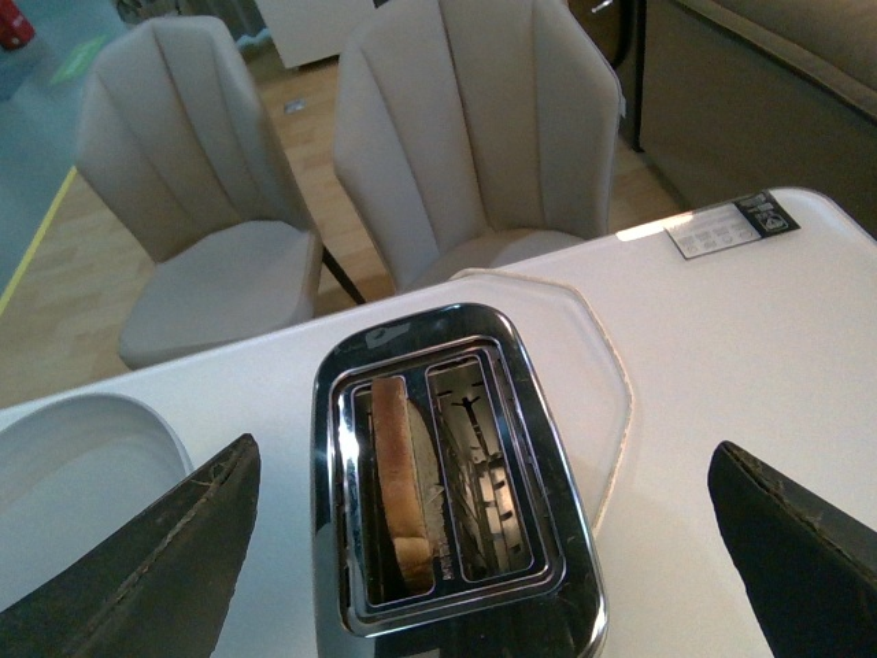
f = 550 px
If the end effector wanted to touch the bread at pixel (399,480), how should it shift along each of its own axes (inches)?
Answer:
Left by 1.2 in, then down by 5.8 in, then forward by 5.6 in
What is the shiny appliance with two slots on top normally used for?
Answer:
Toasting bread
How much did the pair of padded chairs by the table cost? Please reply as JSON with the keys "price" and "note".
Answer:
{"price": null, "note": "The photo can't show what the chairs cost."}
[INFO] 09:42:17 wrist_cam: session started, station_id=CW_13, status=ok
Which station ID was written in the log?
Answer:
CW_13
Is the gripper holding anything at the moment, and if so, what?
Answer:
No, it's holding nothing
